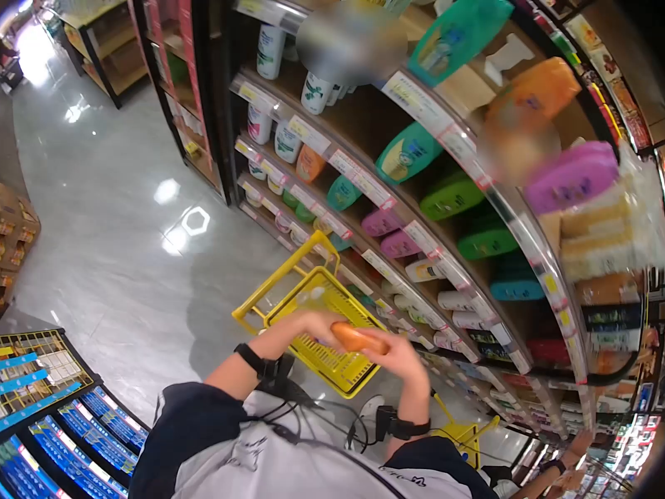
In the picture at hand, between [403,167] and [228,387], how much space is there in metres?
0.465

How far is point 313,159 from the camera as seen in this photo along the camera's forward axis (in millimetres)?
595

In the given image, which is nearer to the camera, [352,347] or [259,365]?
[259,365]

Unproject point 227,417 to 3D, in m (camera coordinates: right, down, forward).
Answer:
(-0.147, 0.240, 0.285)

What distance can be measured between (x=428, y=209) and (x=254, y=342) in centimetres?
39.9

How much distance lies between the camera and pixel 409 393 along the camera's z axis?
372 millimetres

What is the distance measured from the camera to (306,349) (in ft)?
2.881

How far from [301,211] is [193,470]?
2.827 ft

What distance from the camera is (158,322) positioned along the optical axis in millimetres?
1036

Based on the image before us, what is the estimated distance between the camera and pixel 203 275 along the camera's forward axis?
1196 millimetres

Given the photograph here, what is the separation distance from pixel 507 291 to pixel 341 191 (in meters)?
0.470

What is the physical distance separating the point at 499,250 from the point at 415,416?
1.114ft

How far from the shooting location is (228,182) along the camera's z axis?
113.5 cm

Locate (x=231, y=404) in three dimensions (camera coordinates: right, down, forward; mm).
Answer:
(-144, 224, 300)

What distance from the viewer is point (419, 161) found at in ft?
1.292

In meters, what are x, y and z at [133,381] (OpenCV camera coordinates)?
(-1.087, 0.717, 0.940)

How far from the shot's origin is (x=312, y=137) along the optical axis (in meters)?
0.477

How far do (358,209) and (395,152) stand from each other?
11.23 inches

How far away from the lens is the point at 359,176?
0.483 metres
